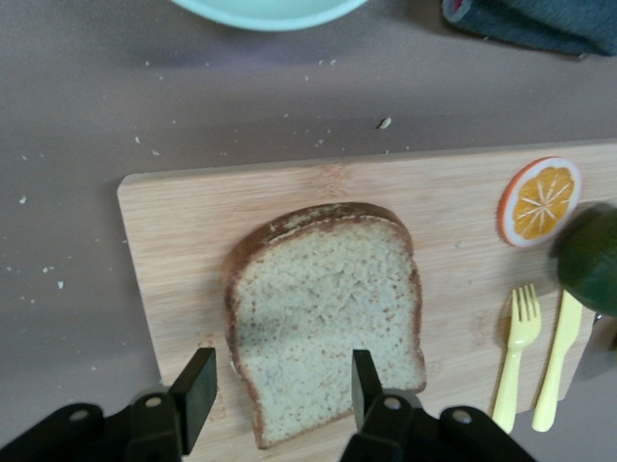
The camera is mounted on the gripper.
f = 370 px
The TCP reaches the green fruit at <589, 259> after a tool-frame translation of 6.8 inches to the right, 1.5 inches up and 2.1 inches forward.
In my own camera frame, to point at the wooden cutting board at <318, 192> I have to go up.
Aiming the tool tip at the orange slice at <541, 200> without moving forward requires 5.9 inches to the right and 2.8 inches up.
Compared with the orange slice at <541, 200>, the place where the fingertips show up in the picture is lower.
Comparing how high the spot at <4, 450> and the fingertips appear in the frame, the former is lower.
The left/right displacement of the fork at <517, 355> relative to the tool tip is 6.6 inches to the right.
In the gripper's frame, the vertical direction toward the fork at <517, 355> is down.
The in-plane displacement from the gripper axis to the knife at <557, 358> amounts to 8.3 inches to the right and 2.3 inches down.
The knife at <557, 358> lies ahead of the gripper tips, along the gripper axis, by 5.0 inches.
